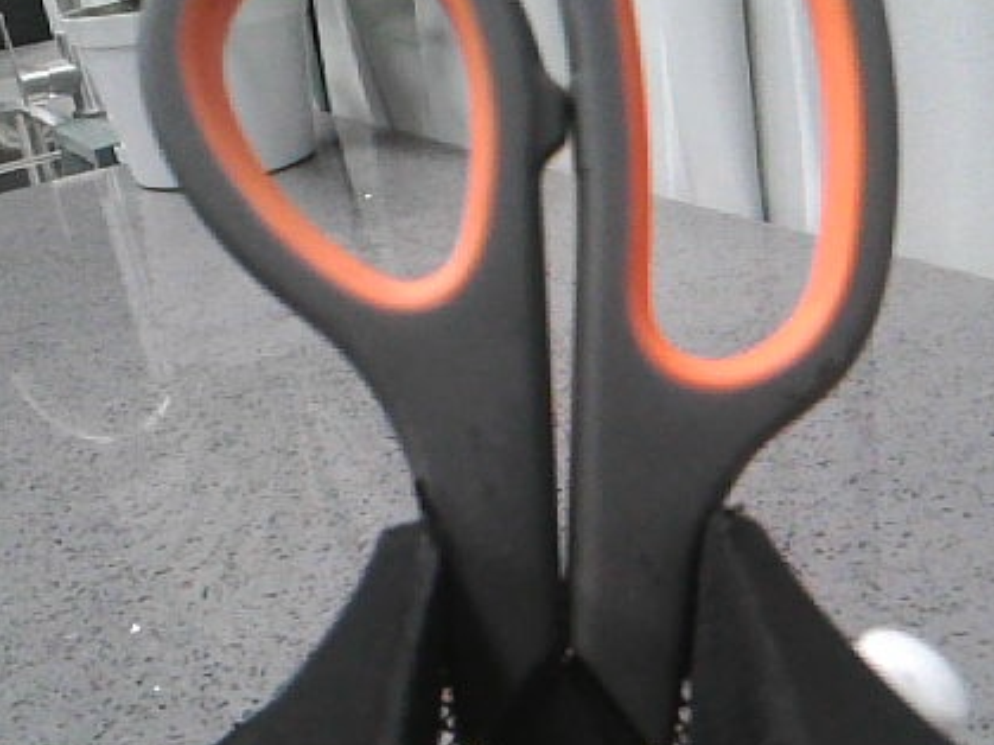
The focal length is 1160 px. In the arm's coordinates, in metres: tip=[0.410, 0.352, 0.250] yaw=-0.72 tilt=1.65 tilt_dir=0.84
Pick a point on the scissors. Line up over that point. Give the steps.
Scissors: pixel (677, 653)
Spot straight below the gripper: (580, 611)
Gap right in the picture ~ 0.009 m
Gap up in the picture ~ -0.012 m
Picture right, in the arm's axes = (cos(yaw), sin(yaw)) = (cos(-0.72), sin(-0.72)) = (0.752, -0.659)
Picture up, in the arm's axes = (-sin(yaw), cos(yaw)) = (0.659, 0.752)
Move = gap right * picture right + gap up * picture up = 0.009 * (0.752, -0.659) + (-0.012) * (0.659, 0.752) = (-0.001, -0.015) m
New position = tip + move = (0.410, 0.352) + (-0.001, -0.015) = (0.409, 0.337) m
Length of the move = sqrt((-0.001)**2 + (-0.015)**2) = 0.015 m
Lined up before the move (within 0.02 m)? 0.015 < 0.02, so yes
